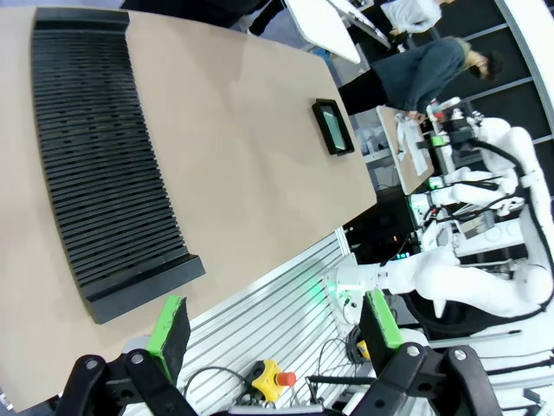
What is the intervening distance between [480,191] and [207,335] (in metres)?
1.820

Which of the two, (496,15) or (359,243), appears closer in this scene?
(359,243)

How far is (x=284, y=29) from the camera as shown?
2.167 metres

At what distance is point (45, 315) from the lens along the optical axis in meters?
0.297

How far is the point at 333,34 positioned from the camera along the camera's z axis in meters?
1.308

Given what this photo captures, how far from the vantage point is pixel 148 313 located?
0.412 meters

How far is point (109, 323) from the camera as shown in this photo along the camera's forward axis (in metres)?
0.362

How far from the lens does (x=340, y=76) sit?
3591mm

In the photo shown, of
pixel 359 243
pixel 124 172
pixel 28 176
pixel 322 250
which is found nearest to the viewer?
pixel 28 176

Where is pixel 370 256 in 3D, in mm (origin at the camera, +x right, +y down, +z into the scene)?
(725, 343, 2353)

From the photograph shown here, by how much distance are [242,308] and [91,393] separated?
26.91 inches

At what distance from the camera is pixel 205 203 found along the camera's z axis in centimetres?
54.7

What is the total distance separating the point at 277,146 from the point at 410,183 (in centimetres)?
158.5

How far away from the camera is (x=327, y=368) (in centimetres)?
93.4

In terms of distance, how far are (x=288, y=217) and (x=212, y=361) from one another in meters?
0.369

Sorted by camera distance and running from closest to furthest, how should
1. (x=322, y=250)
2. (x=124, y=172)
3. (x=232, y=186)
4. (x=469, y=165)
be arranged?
(x=124, y=172), (x=232, y=186), (x=322, y=250), (x=469, y=165)

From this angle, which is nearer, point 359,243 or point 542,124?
point 359,243

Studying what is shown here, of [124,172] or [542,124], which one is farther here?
[542,124]

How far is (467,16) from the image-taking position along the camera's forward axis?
3.250 metres

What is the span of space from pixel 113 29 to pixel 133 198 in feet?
1.019

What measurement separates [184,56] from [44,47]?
30.7 centimetres

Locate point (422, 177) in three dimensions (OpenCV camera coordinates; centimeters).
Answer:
(117.8, -28.6, 233.8)

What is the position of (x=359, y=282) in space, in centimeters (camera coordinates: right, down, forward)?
(27.7, 23.1, 100.8)
